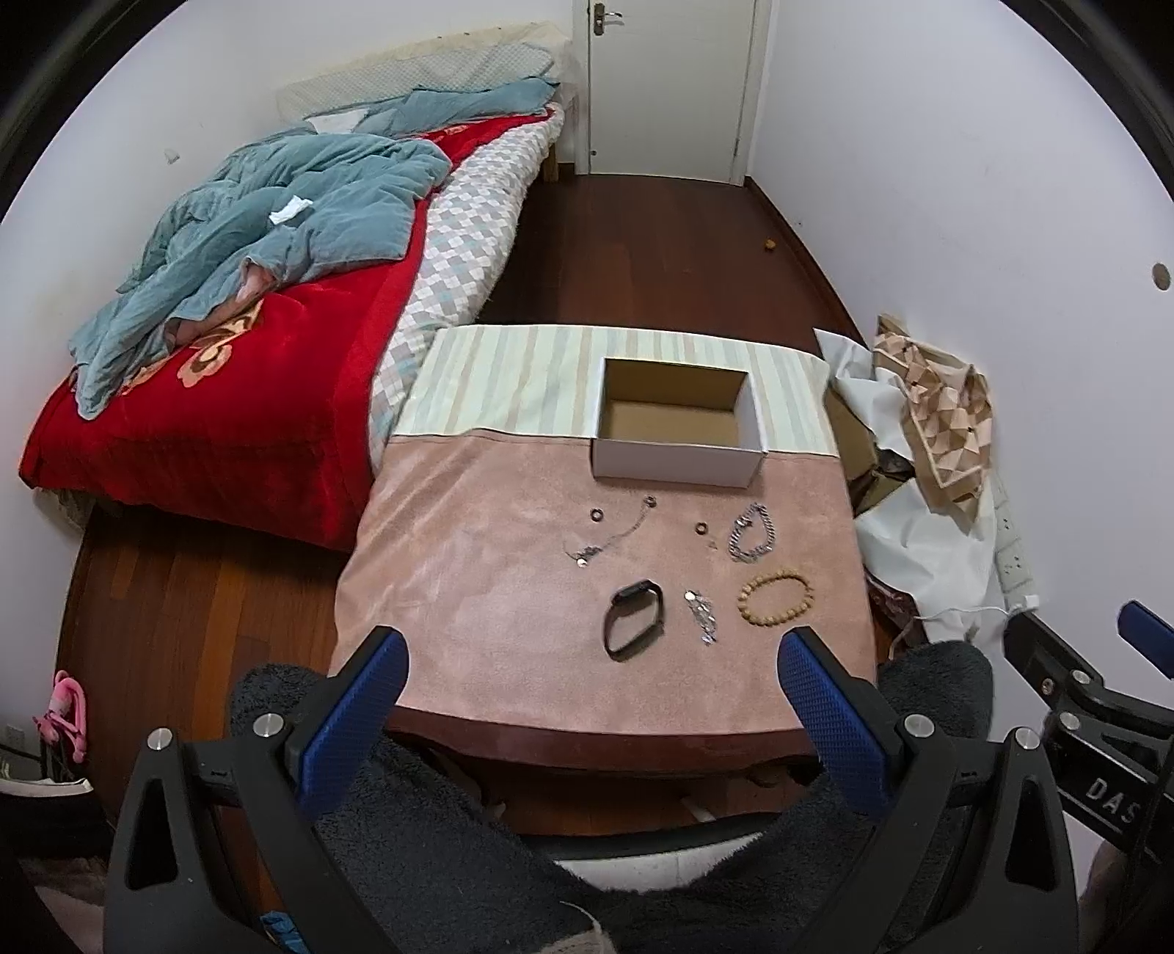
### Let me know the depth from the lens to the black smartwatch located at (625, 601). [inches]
16.7

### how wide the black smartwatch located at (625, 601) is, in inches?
2.2

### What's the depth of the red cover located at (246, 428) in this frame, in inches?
20.2

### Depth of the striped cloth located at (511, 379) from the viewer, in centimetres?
57.4

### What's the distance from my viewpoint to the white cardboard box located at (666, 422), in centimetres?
53.7

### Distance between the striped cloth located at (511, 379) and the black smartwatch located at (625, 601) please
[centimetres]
32.7

